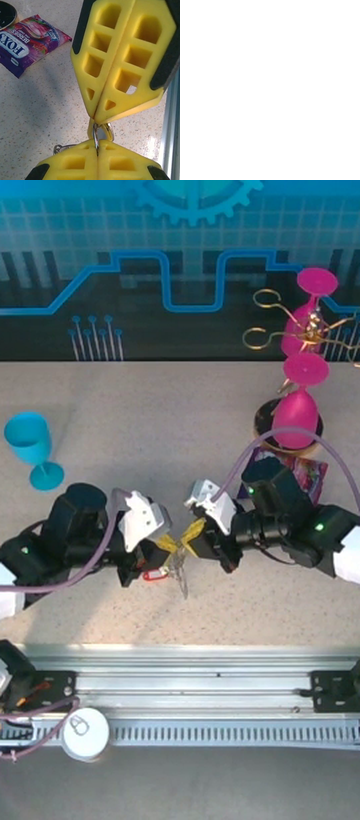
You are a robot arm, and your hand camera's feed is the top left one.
For the TCP to reach the purple snack packet near [24, 44], what translation is needed in the TCP frame (inches)? Answer: left by 6.4 inches, up by 0.5 inches, forward by 10.9 inches
